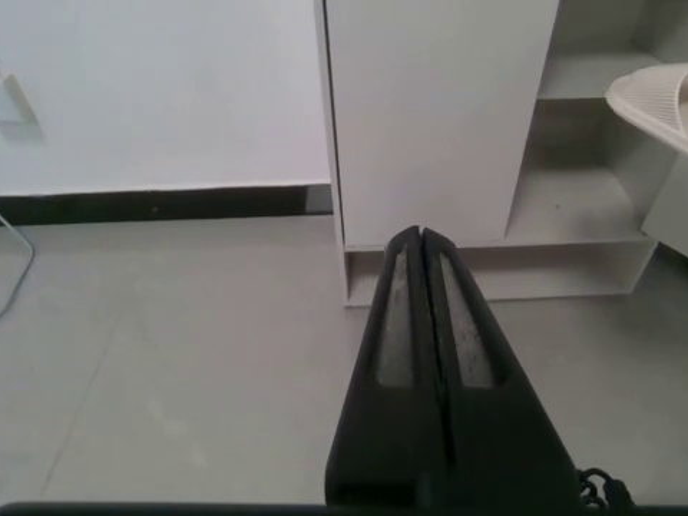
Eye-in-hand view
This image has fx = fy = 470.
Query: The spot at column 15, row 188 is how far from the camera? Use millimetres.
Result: 924 millimetres
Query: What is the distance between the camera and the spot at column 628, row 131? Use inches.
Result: 28 inches
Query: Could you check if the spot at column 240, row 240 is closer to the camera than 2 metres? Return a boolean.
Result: True
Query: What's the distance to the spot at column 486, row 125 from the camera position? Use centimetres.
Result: 55 centimetres
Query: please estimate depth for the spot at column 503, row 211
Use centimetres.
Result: 64 centimetres
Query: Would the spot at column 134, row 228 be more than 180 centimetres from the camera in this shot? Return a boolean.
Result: False
